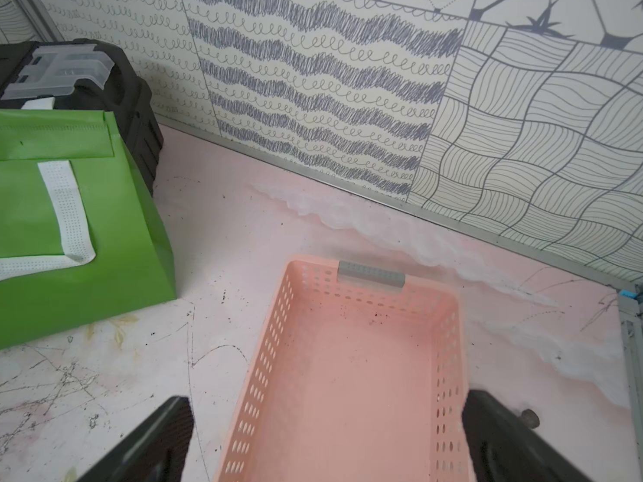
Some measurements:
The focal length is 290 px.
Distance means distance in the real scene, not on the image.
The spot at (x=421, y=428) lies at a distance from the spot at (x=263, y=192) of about 41 cm.
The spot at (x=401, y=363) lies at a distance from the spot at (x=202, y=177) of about 45 cm.
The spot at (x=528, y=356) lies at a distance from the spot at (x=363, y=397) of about 23 cm.
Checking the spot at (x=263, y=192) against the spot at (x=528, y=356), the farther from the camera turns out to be the spot at (x=263, y=192).
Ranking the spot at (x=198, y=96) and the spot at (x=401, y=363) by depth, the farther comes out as the spot at (x=198, y=96).
